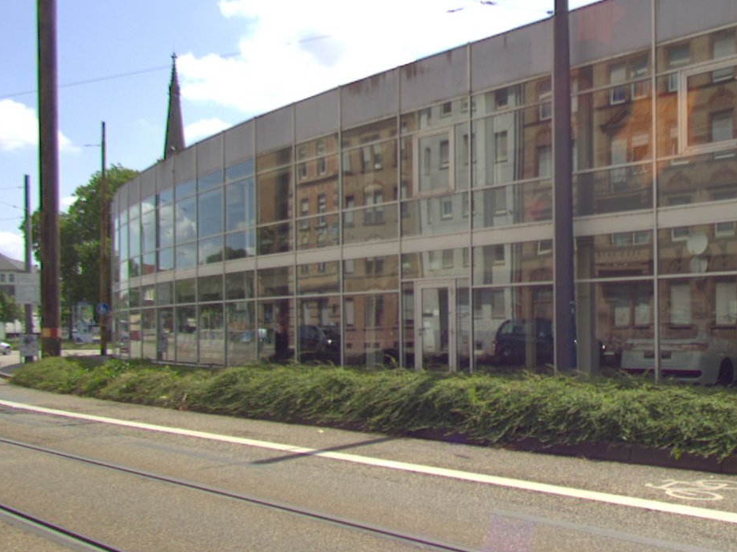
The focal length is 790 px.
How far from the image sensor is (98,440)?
35.6ft

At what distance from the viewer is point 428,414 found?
10.4 m

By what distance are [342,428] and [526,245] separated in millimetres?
6648

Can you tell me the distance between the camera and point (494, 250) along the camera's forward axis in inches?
667

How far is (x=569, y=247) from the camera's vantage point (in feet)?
46.2

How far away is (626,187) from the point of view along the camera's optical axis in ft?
44.9

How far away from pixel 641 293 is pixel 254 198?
14353 millimetres

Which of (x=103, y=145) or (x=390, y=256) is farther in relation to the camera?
(x=103, y=145)

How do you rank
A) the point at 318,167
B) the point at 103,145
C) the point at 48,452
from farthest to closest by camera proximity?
1. the point at 103,145
2. the point at 318,167
3. the point at 48,452

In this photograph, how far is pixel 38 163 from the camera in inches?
975

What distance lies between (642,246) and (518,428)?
22.6 ft

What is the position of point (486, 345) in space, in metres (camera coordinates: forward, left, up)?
(29.14, -4.40, -2.50)

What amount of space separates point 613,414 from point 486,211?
8.39 metres

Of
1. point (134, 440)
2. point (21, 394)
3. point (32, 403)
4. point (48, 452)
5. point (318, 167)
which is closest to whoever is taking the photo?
point (48, 452)

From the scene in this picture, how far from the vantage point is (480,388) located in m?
10.1

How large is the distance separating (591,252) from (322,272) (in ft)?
29.4

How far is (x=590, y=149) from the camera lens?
51.2ft

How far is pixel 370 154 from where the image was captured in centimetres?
2071

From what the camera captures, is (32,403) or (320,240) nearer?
(32,403)

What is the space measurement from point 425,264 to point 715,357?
767 centimetres

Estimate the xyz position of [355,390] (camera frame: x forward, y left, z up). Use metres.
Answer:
(11.89, 0.17, -1.66)

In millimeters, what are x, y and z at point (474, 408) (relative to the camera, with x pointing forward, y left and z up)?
(9905, -1343, -1638)
